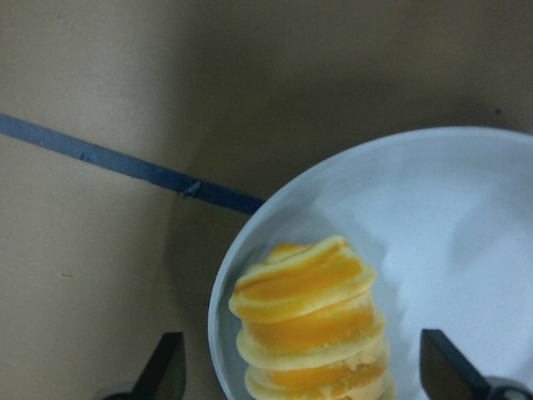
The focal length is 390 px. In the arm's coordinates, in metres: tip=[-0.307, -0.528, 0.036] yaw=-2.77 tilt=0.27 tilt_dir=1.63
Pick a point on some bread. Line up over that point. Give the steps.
Bread: pixel (311, 325)
Going straight down, the gripper lands at: (298, 339)
Offset right in the image ~ 0.005 m
Offset up in the image ~ 0.009 m
Image right, in the arm's axes = (cos(yaw), sin(yaw)) = (cos(-2.77), sin(-2.77)) = (-0.932, -0.363)
Image up, in the arm's axes = (-sin(yaw), cos(yaw)) = (0.363, -0.932)
Move = offset right * image right + offset up * image up = 0.005 * (-0.932, -0.363) + 0.009 * (0.363, -0.932) = (-0.001, -0.010) m
Target = tip + move = (-0.307, -0.528) + (-0.001, -0.010) = (-0.308, -0.538) m
Length of the move = sqrt((-0.001)**2 + (-0.010)**2) = 0.010 m
Already lined up (within 0.02 m)? 0.010 < 0.02, so yes
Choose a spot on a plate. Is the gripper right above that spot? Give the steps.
Plate: pixel (449, 224)
Going straight down, the gripper lands at: (298, 339)
Offset right in the image ~ 0.068 m
Offset up in the image ~ 0.037 m
Image right, in the arm's axes = (cos(yaw), sin(yaw)) = (cos(-2.77), sin(-2.77)) = (-0.932, -0.363)
Image up, in the arm's axes = (-sin(yaw), cos(yaw)) = (0.363, -0.932)
Move = offset right * image right + offset up * image up = 0.068 * (-0.932, -0.363) + 0.037 * (0.363, -0.932) = (-0.050, -0.059) m
Target = tip + move = (-0.307, -0.528) + (-0.050, -0.059) = (-0.357, -0.587) m
Length of the move = sqrt((-0.050)**2 + (-0.059)**2) = 0.077 m
Lined up (within 0.02 m)? 0.077 >= 0.02, so no
